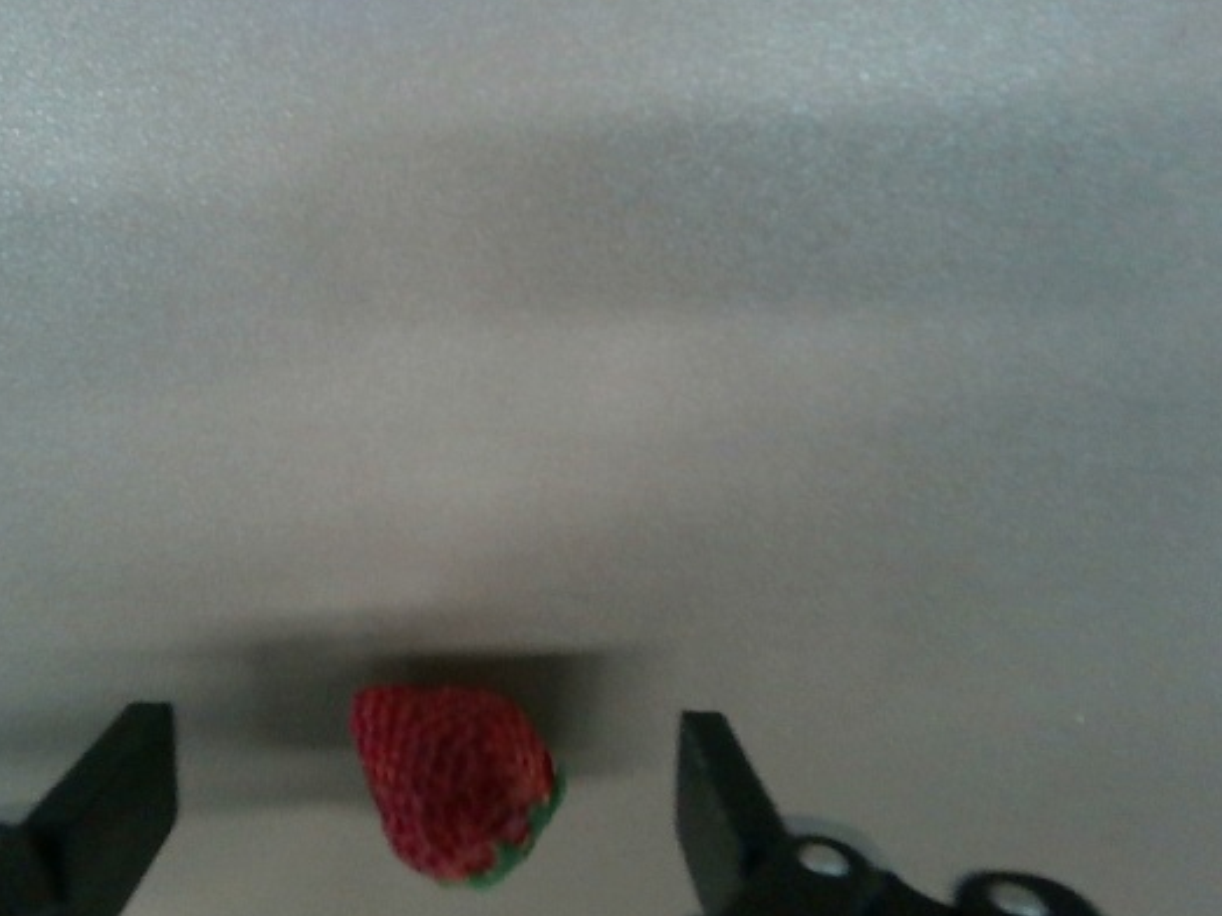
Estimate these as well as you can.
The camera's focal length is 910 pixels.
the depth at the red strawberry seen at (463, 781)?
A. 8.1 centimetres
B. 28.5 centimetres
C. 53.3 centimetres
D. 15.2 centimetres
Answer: D
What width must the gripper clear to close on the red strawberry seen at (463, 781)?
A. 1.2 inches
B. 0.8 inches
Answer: A
